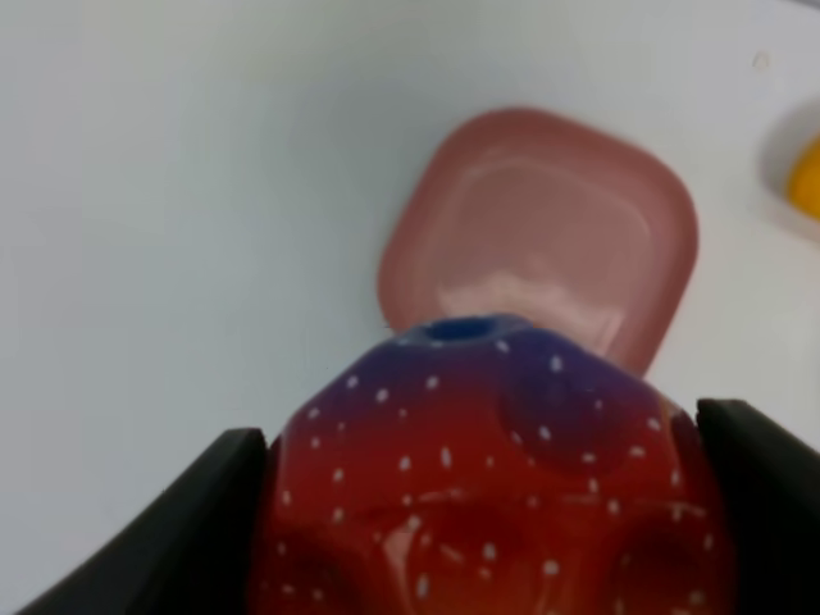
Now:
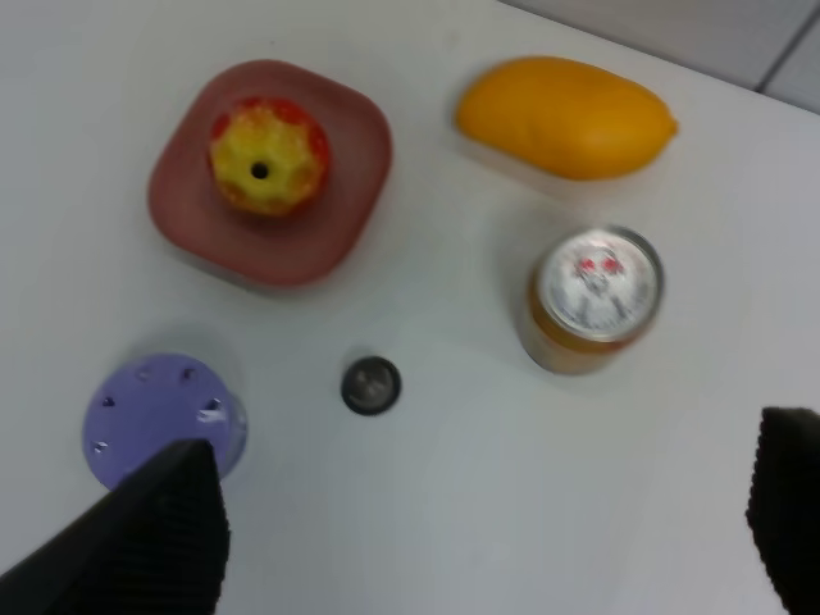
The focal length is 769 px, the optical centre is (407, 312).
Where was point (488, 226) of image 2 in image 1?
out of view
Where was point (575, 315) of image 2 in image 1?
out of view
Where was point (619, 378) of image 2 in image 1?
out of view
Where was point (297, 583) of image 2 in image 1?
out of view
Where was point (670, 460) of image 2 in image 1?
out of view
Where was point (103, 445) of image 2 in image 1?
out of view
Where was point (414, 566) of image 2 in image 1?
out of view
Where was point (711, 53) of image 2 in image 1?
out of view
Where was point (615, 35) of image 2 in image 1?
out of view
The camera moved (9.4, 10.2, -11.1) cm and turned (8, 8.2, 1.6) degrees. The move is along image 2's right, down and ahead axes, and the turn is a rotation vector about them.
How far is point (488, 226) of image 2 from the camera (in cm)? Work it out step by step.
In image 1: out of view, so can't triangulate
Depth ≈ 48.4 cm
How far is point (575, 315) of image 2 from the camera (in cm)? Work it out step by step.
In image 1: out of view, so can't triangulate
Depth ≈ 36.9 cm
